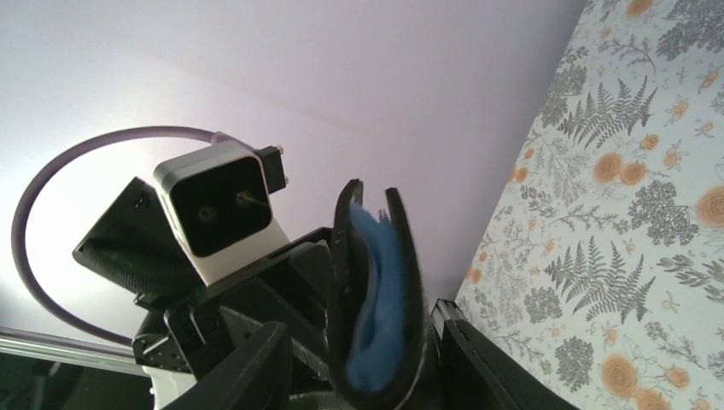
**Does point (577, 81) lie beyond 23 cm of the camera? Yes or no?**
yes

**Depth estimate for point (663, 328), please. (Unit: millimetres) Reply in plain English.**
The camera is separated from point (663, 328) by 356 mm.

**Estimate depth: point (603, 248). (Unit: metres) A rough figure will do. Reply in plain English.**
In camera coordinates, point (603, 248) has a depth of 0.45 m.

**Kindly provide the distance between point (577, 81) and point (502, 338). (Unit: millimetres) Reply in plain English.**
Going straight from point (577, 81) to point (502, 338) covers 423 mm.

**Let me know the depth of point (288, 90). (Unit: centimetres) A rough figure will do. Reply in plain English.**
Point (288, 90) sits 62 cm from the camera.

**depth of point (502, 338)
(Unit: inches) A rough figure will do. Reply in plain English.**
Point (502, 338) sits 23 in from the camera.

